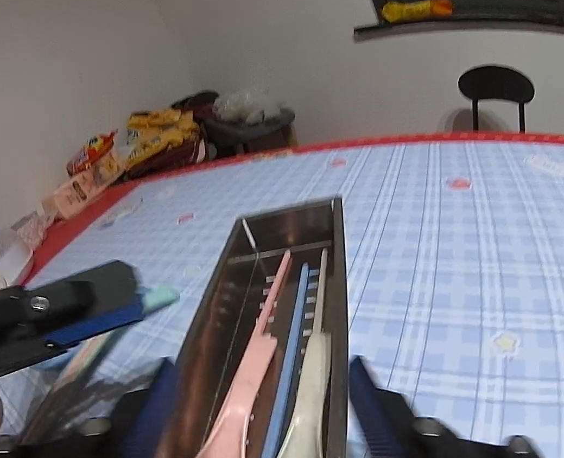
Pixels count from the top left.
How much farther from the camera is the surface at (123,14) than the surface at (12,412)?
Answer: 0.84 m
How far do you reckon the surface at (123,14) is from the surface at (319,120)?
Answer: 0.93 m
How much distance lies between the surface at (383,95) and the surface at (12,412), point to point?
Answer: 1.30 m
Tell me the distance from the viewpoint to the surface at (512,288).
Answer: 0.19 m
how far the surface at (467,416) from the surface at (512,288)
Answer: 0.10 m
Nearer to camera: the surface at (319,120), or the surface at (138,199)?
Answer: The surface at (138,199)
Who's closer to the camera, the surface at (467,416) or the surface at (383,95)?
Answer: The surface at (467,416)
